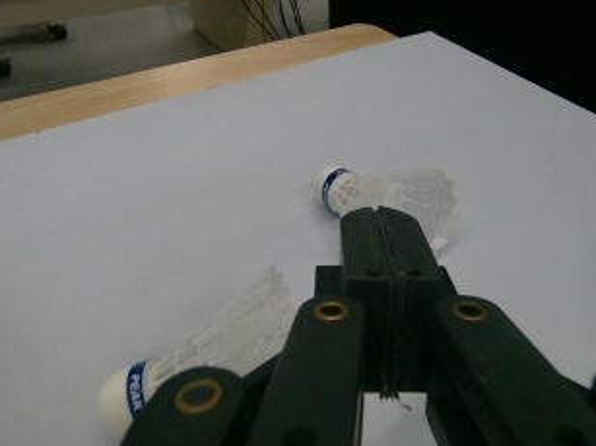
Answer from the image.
what is distance of the surface at (x=109, y=74) to the camera
In centimetres, please. Digits only.
159.8

please estimate depth for the surface at (x=121, y=249)
In centimetres, please. Digits only.
23.6

Range to the surface at (x=245, y=357)? In centimetres, please. Digits only.
15.0

Need depth of the surface at (x=226, y=117) from the camera. In centimetres, please. Digits only.
33.1

What depth would a depth sensor at the camera report for the surface at (x=129, y=270)? In centimetres, please. Digits only.
22.6

Give me the range from the camera to the surface at (x=78, y=4). In centimetres, please. Digits only.
118.3

